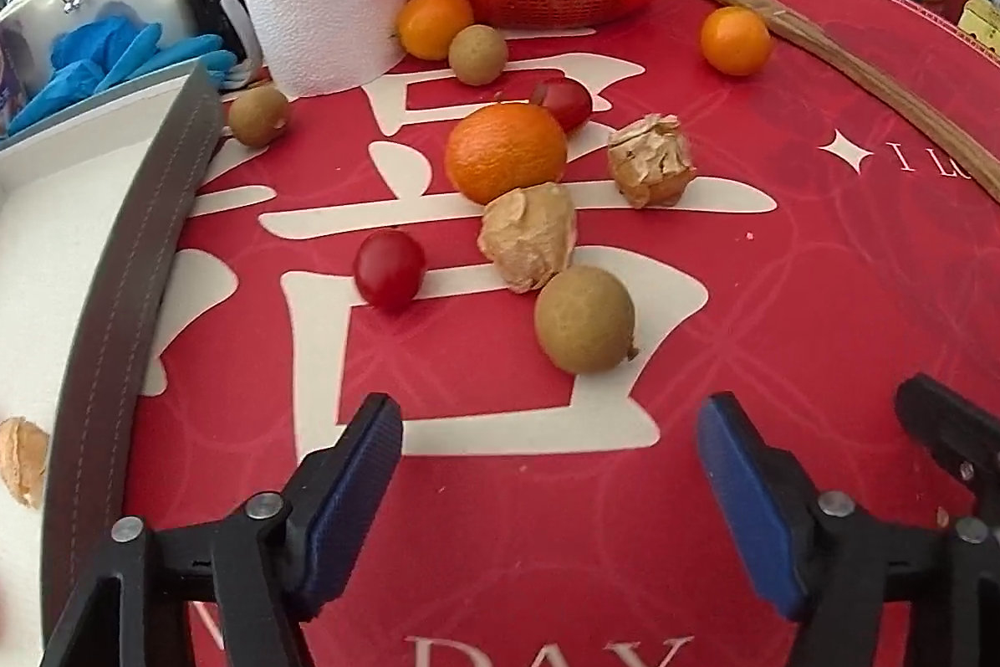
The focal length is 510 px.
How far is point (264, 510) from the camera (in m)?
0.067
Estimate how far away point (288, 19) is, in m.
0.181
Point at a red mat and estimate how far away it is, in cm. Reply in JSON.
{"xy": [854, 284], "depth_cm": 15.1}
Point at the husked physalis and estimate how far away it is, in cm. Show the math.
Position in the image: (528, 235)
Endpoints: (492, 263), (573, 203)
Apparent span = √((573 − 492)² + (263 − 203)²) = 101 px
True span ≈ 2.8 cm
Depth = focal length × true span / apparent span = 510 × 2.8 / 101 = 14.1 cm
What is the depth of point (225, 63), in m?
0.217
